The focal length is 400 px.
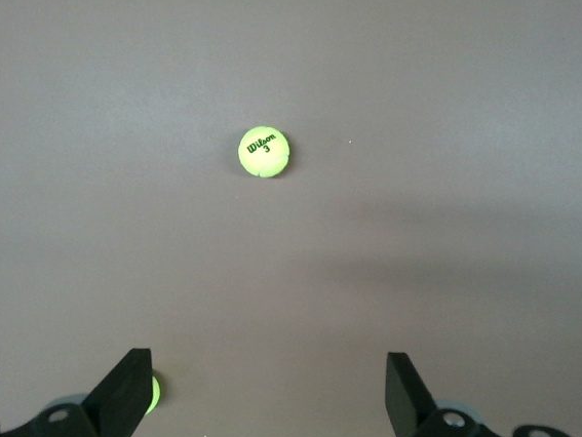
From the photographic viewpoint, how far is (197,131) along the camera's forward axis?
1.898 ft

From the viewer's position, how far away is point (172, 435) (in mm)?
654

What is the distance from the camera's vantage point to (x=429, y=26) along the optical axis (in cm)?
54.8

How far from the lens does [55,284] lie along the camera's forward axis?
0.620 meters

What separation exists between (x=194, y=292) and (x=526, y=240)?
0.509m

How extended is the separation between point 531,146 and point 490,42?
158 millimetres

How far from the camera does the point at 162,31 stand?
22.01 inches

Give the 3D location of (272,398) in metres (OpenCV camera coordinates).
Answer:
(-0.030, 0.292, 0.638)

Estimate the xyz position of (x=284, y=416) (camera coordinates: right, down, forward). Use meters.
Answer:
(-0.010, 0.324, 0.643)

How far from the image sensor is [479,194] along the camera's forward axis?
1.903ft

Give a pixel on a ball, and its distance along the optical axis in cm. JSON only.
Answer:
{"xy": [263, 153], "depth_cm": 51.9}

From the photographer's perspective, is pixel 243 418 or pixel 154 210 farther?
pixel 243 418

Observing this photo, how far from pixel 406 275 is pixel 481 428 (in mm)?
509

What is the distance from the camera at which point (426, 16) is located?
1.790 ft

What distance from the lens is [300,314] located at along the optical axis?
61.5 cm

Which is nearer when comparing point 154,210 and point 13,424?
point 154,210

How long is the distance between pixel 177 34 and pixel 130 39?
0.218 feet

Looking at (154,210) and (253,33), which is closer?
(253,33)
